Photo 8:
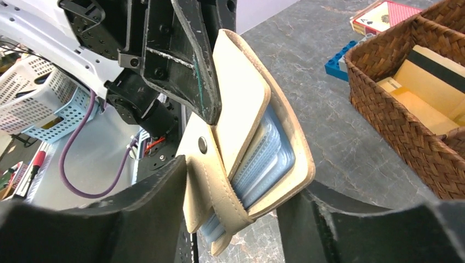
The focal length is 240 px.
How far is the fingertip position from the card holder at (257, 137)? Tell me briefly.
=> About 2.2 in.
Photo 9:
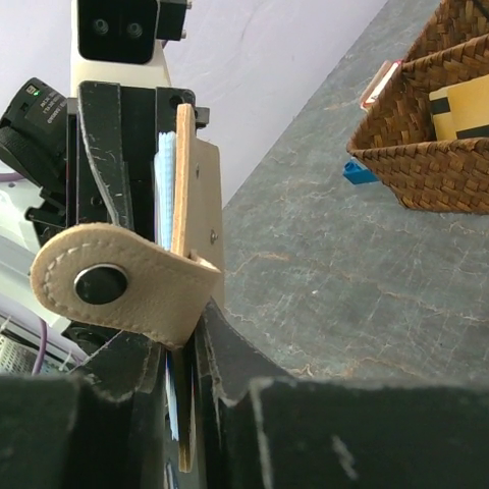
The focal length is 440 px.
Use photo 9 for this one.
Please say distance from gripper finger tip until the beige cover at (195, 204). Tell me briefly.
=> 1.6 in.
